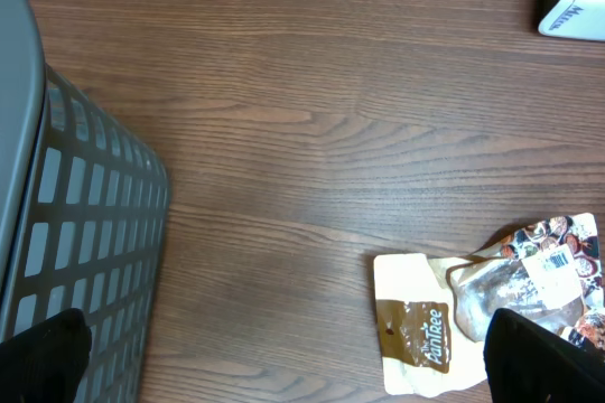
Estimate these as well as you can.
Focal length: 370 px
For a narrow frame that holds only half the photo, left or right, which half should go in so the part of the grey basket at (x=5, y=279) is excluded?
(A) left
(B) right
(B)
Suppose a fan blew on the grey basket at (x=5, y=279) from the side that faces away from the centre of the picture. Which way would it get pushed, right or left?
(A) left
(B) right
(B)
